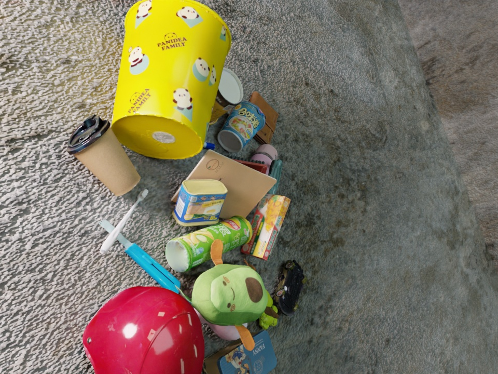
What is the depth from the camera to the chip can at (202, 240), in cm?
102.8
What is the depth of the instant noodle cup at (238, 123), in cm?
120.3
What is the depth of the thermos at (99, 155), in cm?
88.7
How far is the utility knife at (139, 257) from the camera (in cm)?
92.2
